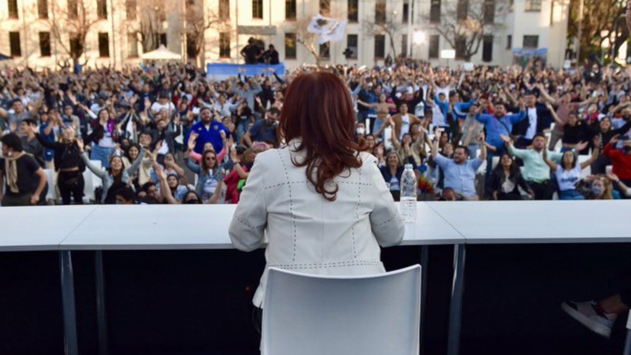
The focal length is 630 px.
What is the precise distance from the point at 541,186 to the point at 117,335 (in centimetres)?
486

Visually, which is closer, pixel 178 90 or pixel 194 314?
pixel 194 314

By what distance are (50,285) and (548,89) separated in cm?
1746

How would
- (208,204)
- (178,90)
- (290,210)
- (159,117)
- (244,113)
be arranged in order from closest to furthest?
1. (290,210)
2. (208,204)
3. (159,117)
4. (244,113)
5. (178,90)

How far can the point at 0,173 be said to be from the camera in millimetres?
6062

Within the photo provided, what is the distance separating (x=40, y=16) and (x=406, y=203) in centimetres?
4846

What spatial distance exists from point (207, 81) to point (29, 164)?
13151 mm

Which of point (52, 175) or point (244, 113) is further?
point (244, 113)

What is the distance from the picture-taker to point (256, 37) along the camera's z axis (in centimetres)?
4600

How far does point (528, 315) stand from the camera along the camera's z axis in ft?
11.1

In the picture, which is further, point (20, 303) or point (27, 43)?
point (27, 43)

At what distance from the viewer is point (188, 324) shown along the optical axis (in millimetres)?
3227

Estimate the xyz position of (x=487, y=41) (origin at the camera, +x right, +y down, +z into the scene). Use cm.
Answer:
(1369, -1086, 4994)

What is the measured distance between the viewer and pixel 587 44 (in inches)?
1906

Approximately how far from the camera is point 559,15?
4878 cm

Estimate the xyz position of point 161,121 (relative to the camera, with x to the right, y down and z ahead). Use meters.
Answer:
(-2.13, -0.78, 8.65)

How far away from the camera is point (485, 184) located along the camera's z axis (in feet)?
22.4

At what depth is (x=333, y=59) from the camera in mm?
47281

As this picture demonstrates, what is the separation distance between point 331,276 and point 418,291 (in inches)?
11.1

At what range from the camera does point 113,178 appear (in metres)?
6.46

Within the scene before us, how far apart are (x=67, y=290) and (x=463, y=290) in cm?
196

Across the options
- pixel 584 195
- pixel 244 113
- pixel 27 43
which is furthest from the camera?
pixel 27 43

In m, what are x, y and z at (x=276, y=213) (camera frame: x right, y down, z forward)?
(-0.12, 0.11, 1.99)
